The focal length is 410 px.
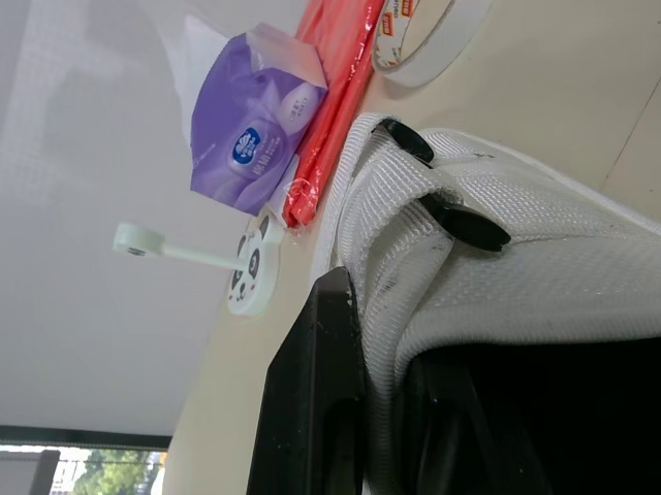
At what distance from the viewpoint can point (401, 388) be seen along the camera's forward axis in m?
0.062

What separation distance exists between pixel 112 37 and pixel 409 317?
0.544 metres

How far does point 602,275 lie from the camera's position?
0.197 feet

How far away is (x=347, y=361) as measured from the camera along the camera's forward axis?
0.059 metres

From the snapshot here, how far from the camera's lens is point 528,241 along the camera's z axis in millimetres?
65

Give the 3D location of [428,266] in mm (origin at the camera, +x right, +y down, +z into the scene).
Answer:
(15, 3, 63)

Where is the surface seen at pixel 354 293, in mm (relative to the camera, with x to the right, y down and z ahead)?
(4, 8, 71)

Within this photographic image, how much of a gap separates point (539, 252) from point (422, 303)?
20mm

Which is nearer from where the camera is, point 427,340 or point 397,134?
point 427,340

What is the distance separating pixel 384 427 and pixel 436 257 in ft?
0.091

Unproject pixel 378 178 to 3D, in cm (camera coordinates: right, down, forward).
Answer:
(0.9, -1.3, 7.6)

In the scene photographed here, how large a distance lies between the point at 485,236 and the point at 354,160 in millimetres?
43

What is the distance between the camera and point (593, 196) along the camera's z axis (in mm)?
79

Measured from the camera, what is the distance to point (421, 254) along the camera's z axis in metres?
0.064

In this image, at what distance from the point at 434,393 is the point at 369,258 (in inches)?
0.97

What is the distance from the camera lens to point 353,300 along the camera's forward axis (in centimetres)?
7.0

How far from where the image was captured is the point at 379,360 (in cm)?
6.2

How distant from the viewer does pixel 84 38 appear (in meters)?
0.457

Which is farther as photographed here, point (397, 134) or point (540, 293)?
point (397, 134)

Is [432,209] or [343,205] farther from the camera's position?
[343,205]
